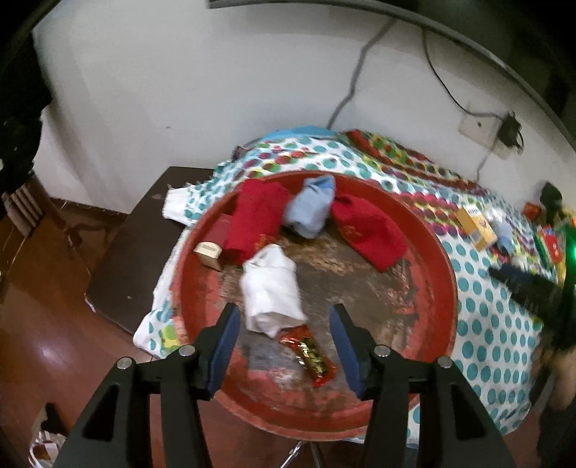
(1) What would you say the width of the folded white sock located at (270, 292) is?
Solution: around 5.3 cm
(2) What length does the folded white sock located at (270, 292) have?
Solution: around 8.2 cm
(3) From the small box located at (211, 252), how far is the red-wrapped candy bar located at (309, 354)?
Solution: around 14.5 cm
(4) Which is nearer to the camera, would you say: the dark low table located at (133, 252) or the round red tray located at (441, 284)?
Solution: the round red tray
